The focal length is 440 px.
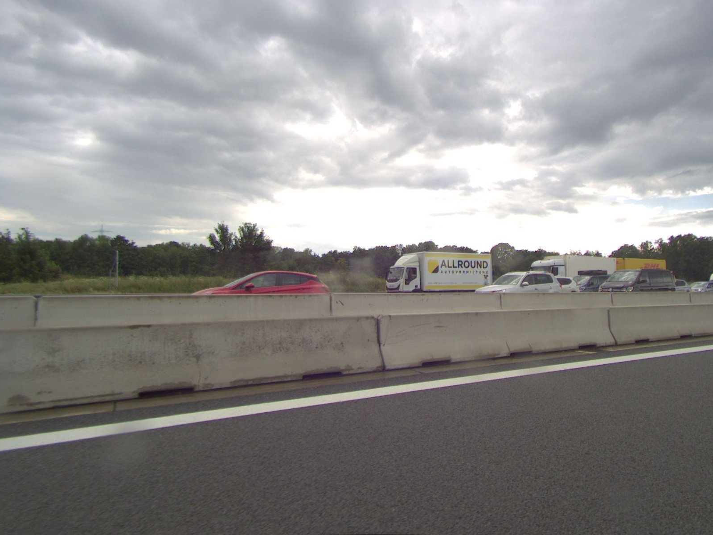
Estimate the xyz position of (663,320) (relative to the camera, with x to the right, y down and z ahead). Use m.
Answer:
(7.77, 1.30, 10.73)

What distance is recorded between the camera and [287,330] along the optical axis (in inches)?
245

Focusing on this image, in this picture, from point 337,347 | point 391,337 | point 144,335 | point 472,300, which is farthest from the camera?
point 472,300

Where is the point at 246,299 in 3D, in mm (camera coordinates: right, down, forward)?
(-2567, 714, 10377)

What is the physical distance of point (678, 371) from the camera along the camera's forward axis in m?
6.57

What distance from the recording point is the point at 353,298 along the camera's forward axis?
38.3ft

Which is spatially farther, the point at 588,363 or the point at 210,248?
the point at 210,248

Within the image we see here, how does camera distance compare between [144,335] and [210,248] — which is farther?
[210,248]

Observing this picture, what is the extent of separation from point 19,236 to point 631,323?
5093 cm

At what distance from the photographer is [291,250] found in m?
61.9

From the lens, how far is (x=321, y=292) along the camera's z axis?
1124cm

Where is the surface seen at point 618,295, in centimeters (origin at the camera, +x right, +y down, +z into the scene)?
(1057, 108, 1720)

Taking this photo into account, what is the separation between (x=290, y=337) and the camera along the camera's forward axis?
6222mm

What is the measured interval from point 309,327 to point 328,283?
7.37 m

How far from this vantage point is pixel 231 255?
5640 cm

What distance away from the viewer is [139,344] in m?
5.36

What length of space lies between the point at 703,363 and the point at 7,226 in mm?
55514

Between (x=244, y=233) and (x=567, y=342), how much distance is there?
50944mm

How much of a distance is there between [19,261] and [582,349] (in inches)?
1997

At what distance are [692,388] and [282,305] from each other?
8.11 m

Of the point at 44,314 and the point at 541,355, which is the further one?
the point at 44,314

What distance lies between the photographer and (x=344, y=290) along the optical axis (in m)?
11.6

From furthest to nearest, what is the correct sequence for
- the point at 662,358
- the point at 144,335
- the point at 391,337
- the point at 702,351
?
1. the point at 702,351
2. the point at 662,358
3. the point at 391,337
4. the point at 144,335
